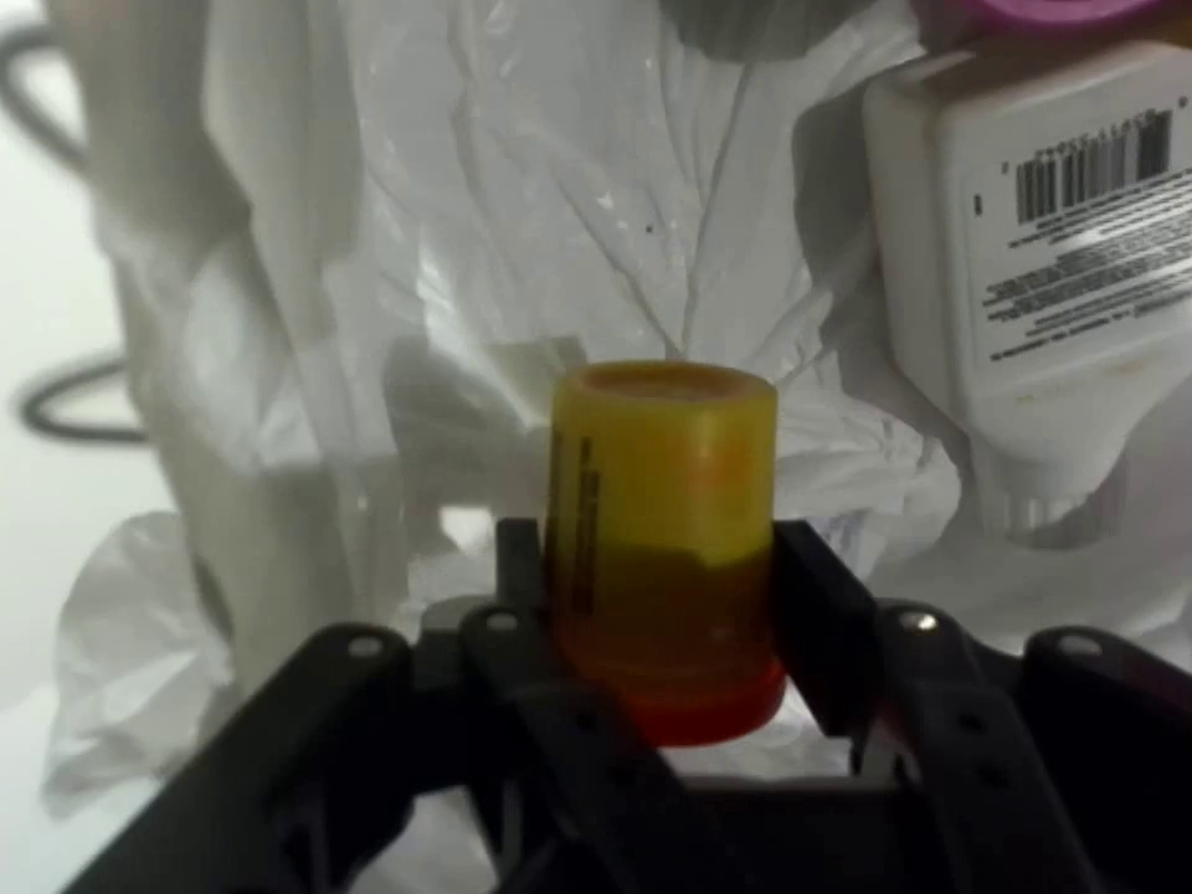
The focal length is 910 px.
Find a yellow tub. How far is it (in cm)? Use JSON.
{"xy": [667, 467], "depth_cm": 13.6}
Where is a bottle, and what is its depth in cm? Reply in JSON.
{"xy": [1077, 236], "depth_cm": 16.3}
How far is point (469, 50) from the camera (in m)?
0.17
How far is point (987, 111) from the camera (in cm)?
15.1
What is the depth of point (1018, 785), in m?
0.09
